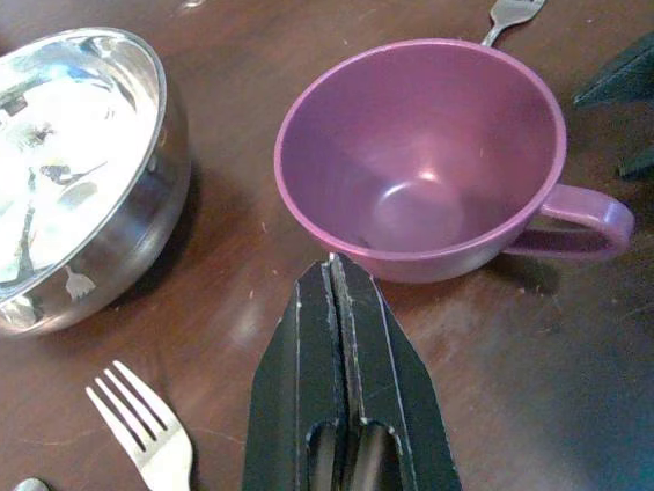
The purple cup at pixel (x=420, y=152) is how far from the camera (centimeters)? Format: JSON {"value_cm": 23.0}
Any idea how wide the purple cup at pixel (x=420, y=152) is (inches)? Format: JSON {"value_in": 3.9}
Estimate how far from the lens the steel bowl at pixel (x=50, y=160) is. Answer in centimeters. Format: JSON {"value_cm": 26.4}
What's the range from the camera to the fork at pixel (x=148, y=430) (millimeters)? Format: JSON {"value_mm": 200}
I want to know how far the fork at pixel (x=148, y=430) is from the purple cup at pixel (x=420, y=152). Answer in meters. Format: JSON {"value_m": 0.179}
